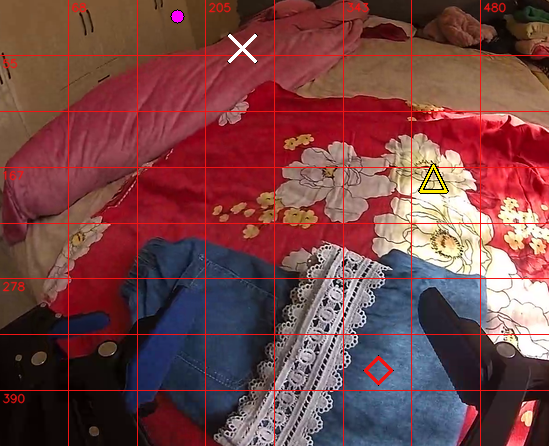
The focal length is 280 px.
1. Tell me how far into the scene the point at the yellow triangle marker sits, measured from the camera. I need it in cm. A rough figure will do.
35 centimetres
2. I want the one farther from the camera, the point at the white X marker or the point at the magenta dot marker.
the point at the magenta dot marker
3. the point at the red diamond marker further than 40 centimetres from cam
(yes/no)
no
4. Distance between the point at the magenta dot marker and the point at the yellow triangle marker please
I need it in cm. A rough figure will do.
297 centimetres
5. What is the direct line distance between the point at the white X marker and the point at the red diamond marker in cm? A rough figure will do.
84 centimetres
